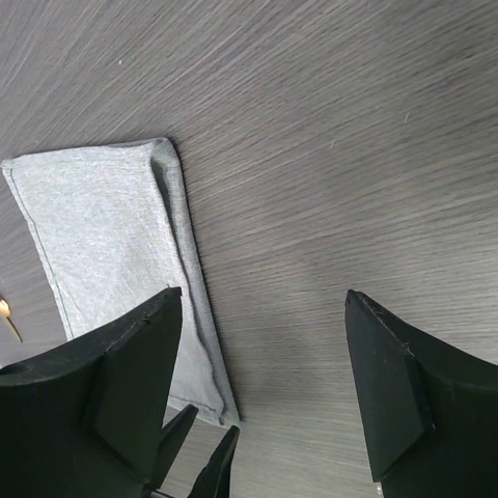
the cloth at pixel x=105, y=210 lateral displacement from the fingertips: 13.6 cm to the left.
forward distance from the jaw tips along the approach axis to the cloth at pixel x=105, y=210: 16.1 cm.
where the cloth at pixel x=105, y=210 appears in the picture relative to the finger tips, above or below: Above.
